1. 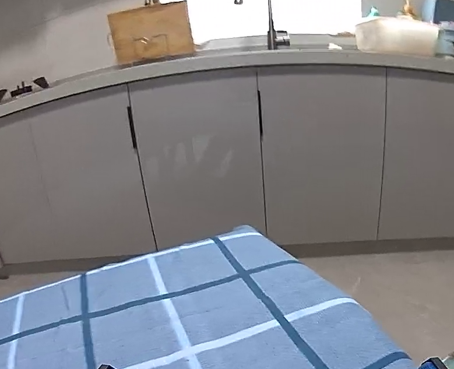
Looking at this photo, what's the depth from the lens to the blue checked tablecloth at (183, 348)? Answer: That's 0.34 m.
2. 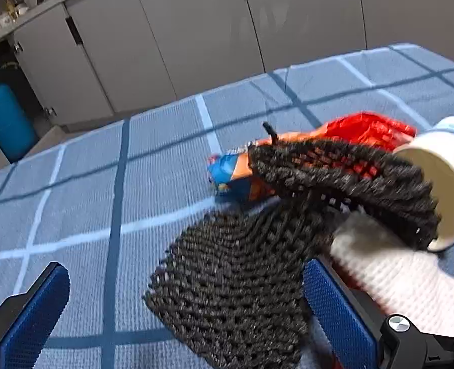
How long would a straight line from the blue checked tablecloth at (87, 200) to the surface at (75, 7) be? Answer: Around 1.27 m, point to point.
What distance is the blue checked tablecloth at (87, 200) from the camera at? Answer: The camera is 0.30 m from the blue checked tablecloth at (87, 200).
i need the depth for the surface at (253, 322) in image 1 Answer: 0.36 m or so.
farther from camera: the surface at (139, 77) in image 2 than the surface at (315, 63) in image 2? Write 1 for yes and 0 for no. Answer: 1
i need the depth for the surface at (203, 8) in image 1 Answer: It's 1.58 m away.
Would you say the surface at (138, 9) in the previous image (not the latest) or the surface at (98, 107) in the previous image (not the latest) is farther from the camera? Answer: The surface at (138, 9) in the previous image (not the latest), it's more distant.
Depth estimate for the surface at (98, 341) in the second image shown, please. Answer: Looks like 0.18 m.
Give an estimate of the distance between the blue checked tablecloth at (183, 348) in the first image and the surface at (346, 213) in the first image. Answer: I get 1.04 m.
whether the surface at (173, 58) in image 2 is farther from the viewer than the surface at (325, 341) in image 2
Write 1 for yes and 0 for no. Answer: 1
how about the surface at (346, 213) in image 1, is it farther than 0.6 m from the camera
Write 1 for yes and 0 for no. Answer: 1
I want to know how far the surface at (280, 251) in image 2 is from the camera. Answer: 0.16 m, roughly.
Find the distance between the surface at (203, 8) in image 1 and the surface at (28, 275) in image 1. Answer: Roughly 1.47 m in a straight line.
